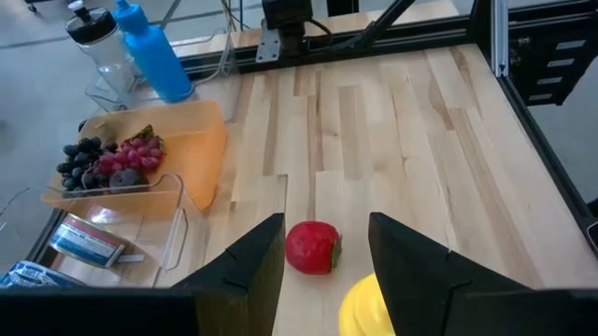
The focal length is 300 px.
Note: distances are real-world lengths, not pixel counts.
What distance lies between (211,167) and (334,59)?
34.7 centimetres

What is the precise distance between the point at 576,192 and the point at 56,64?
3570 millimetres

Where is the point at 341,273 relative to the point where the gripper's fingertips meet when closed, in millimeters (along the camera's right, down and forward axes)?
(39, 108, 266)

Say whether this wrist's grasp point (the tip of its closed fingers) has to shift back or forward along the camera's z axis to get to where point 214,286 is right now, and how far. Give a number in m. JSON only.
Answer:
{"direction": "back", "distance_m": 0.052}

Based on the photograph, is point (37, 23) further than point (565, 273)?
Yes

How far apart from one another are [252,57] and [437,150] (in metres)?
0.441

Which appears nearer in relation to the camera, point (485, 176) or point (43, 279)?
point (43, 279)

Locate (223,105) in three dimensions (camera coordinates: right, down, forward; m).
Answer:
(-0.156, -0.130, 0.607)

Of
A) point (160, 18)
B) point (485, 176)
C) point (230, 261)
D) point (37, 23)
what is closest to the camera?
point (230, 261)

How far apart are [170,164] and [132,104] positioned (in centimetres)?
17.0

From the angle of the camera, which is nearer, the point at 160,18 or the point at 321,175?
the point at 321,175

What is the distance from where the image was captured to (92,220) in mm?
486

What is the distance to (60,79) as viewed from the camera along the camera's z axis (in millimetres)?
2516

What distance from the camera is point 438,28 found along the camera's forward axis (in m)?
0.618

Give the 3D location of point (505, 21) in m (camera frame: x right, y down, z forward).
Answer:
(0.349, -0.257, 0.513)

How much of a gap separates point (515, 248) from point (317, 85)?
0.419 meters

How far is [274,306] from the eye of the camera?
8.5 centimetres

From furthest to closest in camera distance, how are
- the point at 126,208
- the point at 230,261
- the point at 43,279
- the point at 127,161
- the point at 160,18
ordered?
the point at 160,18
the point at 127,161
the point at 126,208
the point at 43,279
the point at 230,261

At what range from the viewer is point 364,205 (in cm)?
42.4

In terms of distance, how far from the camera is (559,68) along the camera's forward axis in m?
0.618

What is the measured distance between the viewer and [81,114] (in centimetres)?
217.6

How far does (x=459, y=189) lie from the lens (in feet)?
1.358

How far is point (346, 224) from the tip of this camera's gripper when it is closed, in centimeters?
31.2

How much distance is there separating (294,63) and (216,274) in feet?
2.070

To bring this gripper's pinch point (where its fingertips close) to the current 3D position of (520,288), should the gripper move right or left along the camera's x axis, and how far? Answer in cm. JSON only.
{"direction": "right", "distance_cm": 3.3}

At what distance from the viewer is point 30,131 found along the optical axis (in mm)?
2153

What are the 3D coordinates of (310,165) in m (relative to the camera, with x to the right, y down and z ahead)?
(0.014, -0.008, 0.482)
